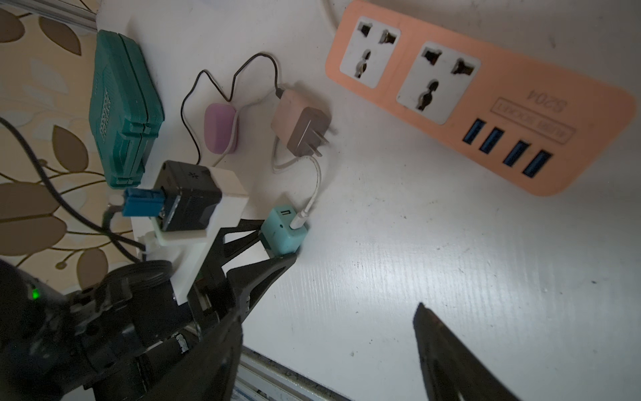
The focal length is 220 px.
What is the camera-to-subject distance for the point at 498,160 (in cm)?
11.7

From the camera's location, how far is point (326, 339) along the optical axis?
0.788ft

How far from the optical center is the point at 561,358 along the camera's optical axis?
134mm

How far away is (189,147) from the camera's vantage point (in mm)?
369

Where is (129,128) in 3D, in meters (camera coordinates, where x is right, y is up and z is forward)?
(-0.351, 0.113, 0.398)

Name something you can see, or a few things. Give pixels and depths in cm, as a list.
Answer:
- pink plug (297, 120): 19.5 cm
- worktop (416, 263): 17.7 cm
- orange strip (485, 96): 11.7 cm
- purple case (218, 127): 27.4 cm

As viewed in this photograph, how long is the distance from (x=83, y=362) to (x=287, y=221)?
174 millimetres

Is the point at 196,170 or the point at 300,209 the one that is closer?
the point at 196,170

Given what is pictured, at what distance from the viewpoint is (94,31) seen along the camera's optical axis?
63.1cm

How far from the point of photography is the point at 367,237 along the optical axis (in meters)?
0.20

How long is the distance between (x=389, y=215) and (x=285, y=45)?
18.8cm

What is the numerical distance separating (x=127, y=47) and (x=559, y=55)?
612 mm

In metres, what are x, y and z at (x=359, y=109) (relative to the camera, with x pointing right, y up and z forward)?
(0.028, 0.068, 0.189)

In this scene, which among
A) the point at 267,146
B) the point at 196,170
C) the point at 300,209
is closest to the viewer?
the point at 196,170

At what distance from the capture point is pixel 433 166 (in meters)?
0.16

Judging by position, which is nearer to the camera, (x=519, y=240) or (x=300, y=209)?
(x=519, y=240)

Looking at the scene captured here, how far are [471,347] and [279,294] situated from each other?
7.84 inches

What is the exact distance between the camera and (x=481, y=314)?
0.510 ft
